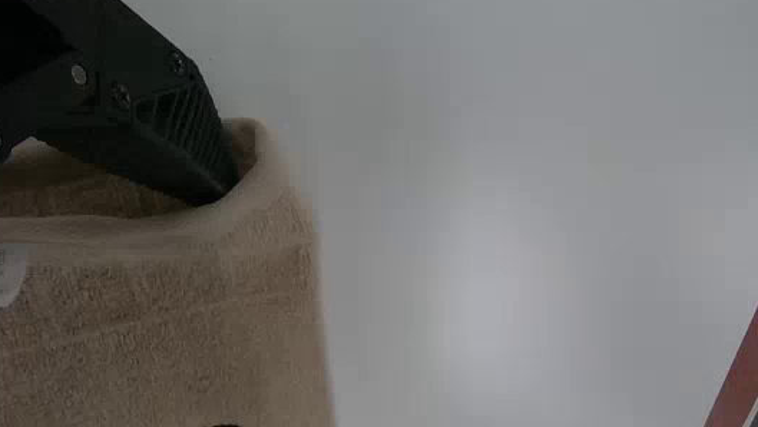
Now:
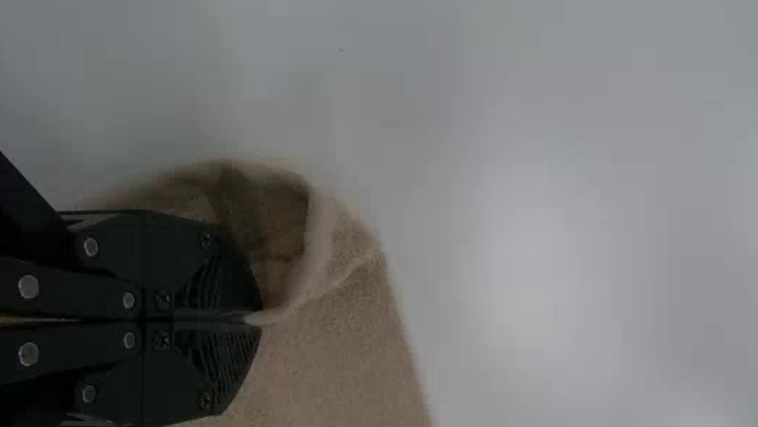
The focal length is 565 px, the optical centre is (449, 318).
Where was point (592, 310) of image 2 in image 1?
[504, 347]
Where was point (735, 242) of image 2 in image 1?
[657, 288]
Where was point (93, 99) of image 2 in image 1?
out of view
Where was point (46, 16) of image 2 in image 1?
out of view
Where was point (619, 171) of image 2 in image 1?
[532, 207]
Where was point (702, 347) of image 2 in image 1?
[624, 391]
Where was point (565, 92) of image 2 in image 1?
[471, 122]
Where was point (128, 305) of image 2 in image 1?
moved
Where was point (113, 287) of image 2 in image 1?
moved
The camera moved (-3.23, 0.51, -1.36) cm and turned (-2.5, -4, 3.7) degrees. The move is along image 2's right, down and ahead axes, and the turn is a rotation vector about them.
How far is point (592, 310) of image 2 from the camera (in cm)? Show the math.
In image 1: (504, 347)
Lens distortion: small
Without the rotation = (504, 347) rotated by (2.5, 4, -3.7) degrees = (545, 318)
Parallax in x = 545 − 592 = -47 px
Pixels from centre = 545 − 449 = 96 px
Depth = (focal length × move right − pixels from centre × move ahead) / parallax = (565 × (-3.23) − 96 × (-1.36)) / (-47) = (-1824.95 − (-130.56)) / (-47) = -1694.39 / (-47) = 36.1 cm
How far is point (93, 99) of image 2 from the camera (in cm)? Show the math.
In image 1: out of view, so can't triangulate
Depth by eye ≈ 16.9 cm
